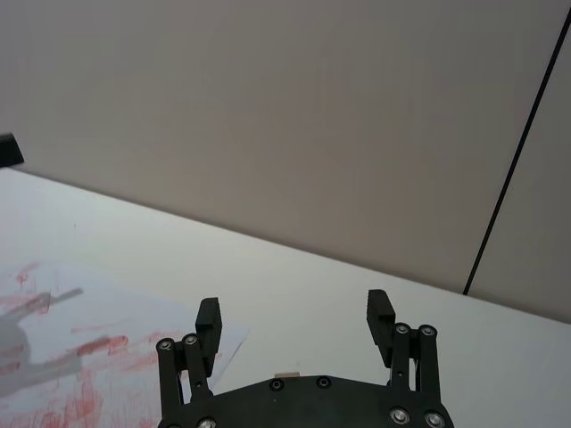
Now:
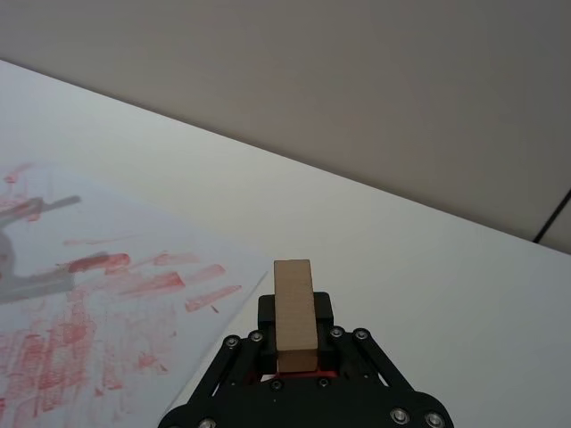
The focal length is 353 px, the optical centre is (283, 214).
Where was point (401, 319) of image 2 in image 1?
[355, 370]
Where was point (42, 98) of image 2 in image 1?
[43, 201]
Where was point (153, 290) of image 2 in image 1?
[149, 364]
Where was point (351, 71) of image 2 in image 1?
[301, 170]
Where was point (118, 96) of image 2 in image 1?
[109, 193]
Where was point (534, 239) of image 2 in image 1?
[463, 291]
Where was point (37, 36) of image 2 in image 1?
[39, 148]
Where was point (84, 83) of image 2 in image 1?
[79, 183]
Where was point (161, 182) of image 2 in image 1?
[152, 269]
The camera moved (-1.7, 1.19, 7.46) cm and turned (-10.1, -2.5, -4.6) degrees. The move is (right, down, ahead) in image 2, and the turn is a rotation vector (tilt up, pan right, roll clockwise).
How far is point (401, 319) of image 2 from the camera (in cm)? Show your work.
In image 1: (355, 370)
Lens distortion: small
With the camera's turn undone = (355, 370) rotated by (10.1, 2.5, 4.6) degrees = (357, 307)
Disparity in x = 357 - 401 = -44 px
Pixels from centre = 357 - 283 = 74 px
Depth = (focal length * move right - pixels from centre * move ahead) / disparity = (353 * (-1.7) - 74 * 7.46) / (-44) = (-600.1 - 552.04) / (-44) = -1152.14 / (-44) = 26.2 cm
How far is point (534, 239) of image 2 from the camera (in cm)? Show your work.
In image 1: (463, 291)
Lens distortion: small
With the camera's turn undone = (463, 291) rotated by (10.1, 2.5, 4.6) degrees = (474, 243)
Disparity in x = 474 - 534 = -60 px
Pixels from centre = 474 - 283 = 191 px
Depth = (focal length * move right - pixels from centre * move ahead) / disparity = (353 * (-1.7) - 191 * 7.46) / (-60) = (-600.1 - 1424.86) / (-60) = -2024.96 / (-60) = 33.7 cm
